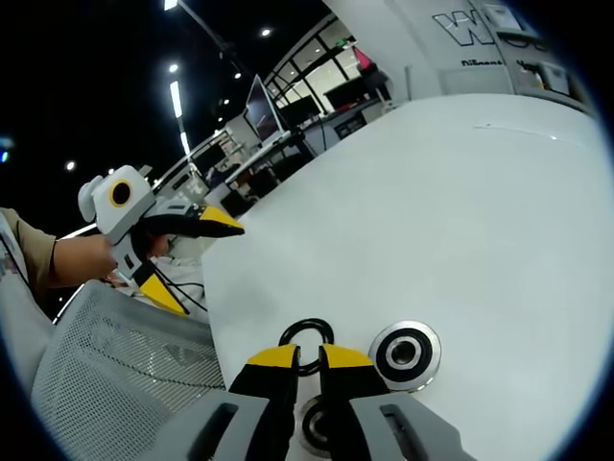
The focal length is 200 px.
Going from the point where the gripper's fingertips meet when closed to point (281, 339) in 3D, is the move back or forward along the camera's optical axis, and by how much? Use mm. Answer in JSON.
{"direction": "forward", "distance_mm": 31}

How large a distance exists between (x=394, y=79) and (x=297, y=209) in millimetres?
1992

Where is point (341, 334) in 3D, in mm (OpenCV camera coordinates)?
(24, 67, 139)

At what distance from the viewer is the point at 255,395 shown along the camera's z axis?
0.199 feet

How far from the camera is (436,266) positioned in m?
0.135

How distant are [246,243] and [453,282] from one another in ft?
1.073

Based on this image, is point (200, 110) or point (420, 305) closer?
point (420, 305)

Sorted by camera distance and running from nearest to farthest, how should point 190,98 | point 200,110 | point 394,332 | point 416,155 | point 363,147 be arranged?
point 394,332, point 416,155, point 363,147, point 190,98, point 200,110

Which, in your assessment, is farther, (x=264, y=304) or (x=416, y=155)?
(x=416, y=155)

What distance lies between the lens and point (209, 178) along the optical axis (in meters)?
2.549

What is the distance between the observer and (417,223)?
0.178 metres

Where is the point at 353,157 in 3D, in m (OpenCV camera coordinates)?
(0.098, -0.191, 0.415)

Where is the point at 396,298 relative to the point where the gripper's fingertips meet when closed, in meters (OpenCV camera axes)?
(0.061, -0.022, 0.012)

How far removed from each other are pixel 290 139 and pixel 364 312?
0.575 meters

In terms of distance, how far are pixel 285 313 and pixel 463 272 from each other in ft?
0.518

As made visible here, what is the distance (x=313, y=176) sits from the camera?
0.453m

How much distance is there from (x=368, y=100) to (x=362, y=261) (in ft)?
7.047

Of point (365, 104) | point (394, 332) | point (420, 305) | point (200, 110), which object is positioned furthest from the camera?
point (200, 110)

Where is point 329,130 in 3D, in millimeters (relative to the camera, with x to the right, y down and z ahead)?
(178, -999, 1579)

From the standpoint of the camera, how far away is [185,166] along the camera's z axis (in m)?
3.418

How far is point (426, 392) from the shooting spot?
78 millimetres

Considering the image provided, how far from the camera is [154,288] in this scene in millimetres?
139

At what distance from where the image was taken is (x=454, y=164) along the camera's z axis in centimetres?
21.0

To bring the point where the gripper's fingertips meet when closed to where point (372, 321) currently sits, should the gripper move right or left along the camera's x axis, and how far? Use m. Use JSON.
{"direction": "right", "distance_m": 0.042}

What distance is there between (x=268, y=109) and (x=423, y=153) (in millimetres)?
488

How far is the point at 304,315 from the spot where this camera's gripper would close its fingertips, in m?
0.046

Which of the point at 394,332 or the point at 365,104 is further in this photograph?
the point at 365,104
